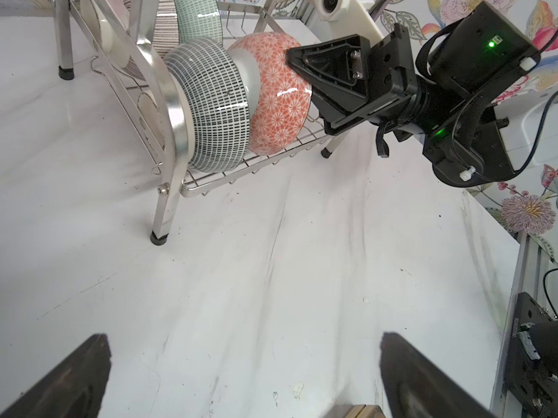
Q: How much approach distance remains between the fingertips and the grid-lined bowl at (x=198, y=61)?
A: 16.9 centimetres
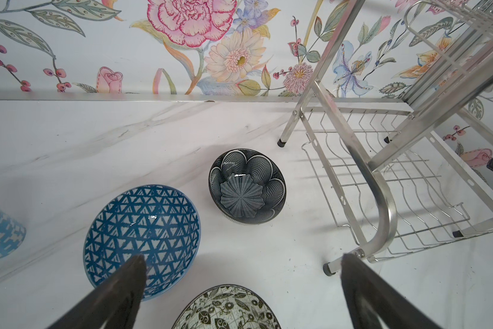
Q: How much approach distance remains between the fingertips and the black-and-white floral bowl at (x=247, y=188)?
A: 21.4 centimetres
